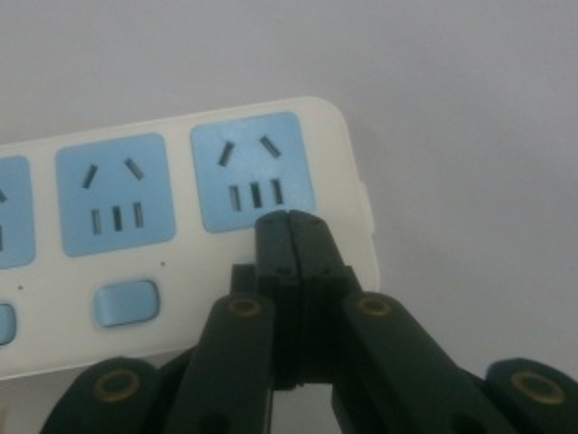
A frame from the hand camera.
Question: How far is the end socket located at [255, 183] from me, looking through this camera?
Answer: Approximately 118 mm

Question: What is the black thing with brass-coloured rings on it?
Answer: It is a robotic-style gripper with its fingers closed together.

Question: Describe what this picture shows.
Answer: A black gripper is held over the right end of a white power strip with blue sockets and blue buttons, on a plain grey surface.

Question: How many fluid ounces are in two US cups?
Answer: There are 16 US fluid ounces in two US cups.

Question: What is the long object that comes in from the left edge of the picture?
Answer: A power strip

Question: Calculate the distance from the end socket located at [255, 183] to the spot at [156, 302].
Answer: Approximately 45 mm

